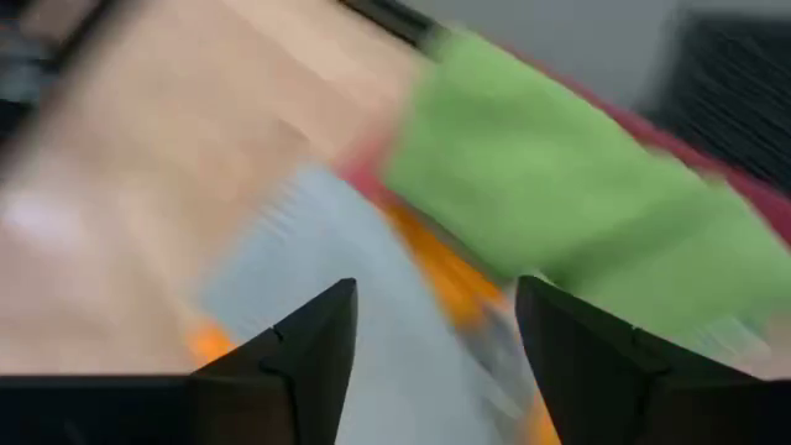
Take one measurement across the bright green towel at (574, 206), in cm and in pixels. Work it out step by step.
Actual size ~ 16.8 cm
Edge pixels: (411, 108), (747, 310)
Apparent size = sqrt((747 - 411)**2 + (310 - 108)**2) = 392 px
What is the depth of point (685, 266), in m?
0.145
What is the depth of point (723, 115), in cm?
47.8
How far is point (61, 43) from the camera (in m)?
0.523
